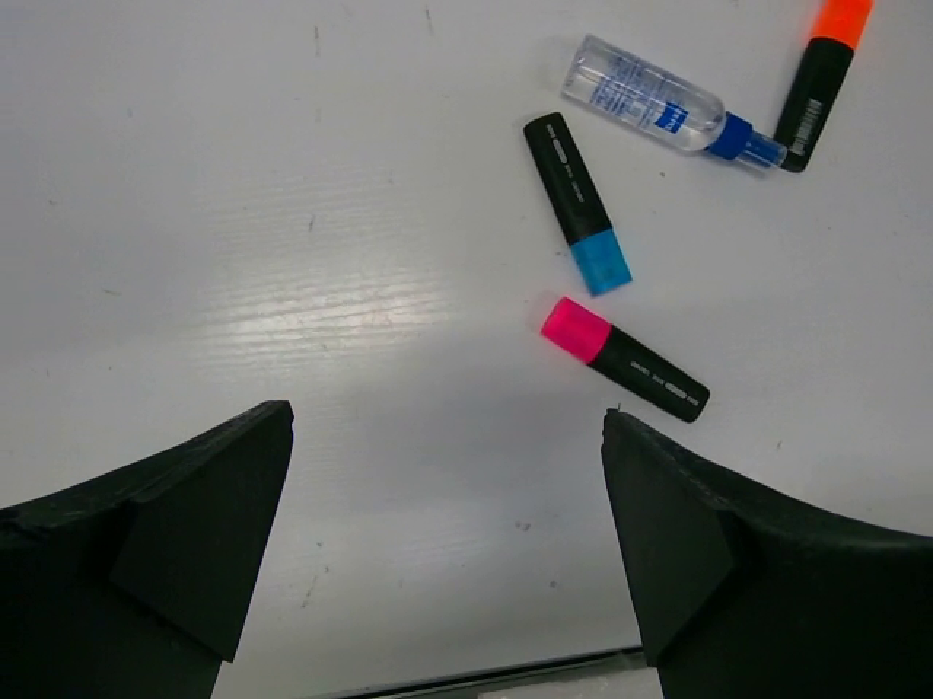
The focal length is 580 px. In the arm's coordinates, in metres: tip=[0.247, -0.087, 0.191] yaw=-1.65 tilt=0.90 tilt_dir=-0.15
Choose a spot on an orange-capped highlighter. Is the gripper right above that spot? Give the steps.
Orange-capped highlighter: at (847, 21)
Spot straight below the gripper: (426, 389)
Error right in the image ≈ 0.238 m
Error up in the image ≈ 0.214 m
Image right, in the arm's axes = (cos(yaw), sin(yaw)) = (cos(-1.65), sin(-1.65)) = (-0.079, -0.997)
Image up, in the arm's axes = (-sin(yaw), cos(yaw)) = (0.997, -0.079)
Move = error right * image right + error up * image up = 0.238 * (-0.079, -0.997) + 0.214 * (0.997, -0.079) = (0.195, -0.254) m
Goal = tip + move = (0.247, -0.087) + (0.195, -0.254) = (0.442, -0.341) m
Length of the move = sqrt(0.195^2 + (-0.254)^2) = 0.320 m
Lined up (within 0.02 m)? 0.320 >= 0.02, so no
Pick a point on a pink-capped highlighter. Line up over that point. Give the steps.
Pink-capped highlighter: at (575, 328)
Spot straight below the gripper: (426, 389)
Error right in the image ≈ 0.081 m
Error up in the image ≈ 0.036 m
Image right, in the arm's axes = (cos(yaw), sin(yaw)) = (cos(-1.65), sin(-1.65)) = (-0.079, -0.997)
Image up, in the arm's axes = (-sin(yaw), cos(yaw)) = (0.997, -0.079)
Move = error right * image right + error up * image up = 0.081 * (-0.079, -0.997) + 0.036 * (0.997, -0.079) = (0.029, -0.084) m
Goal = tip + move = (0.247, -0.087) + (0.029, -0.084) = (0.276, -0.171) m
Length of the move = sqrt(0.029^2 + (-0.084)^2) = 0.089 m
Lined up to begin with (within 0.02 m)? 0.089 >= 0.02, so no
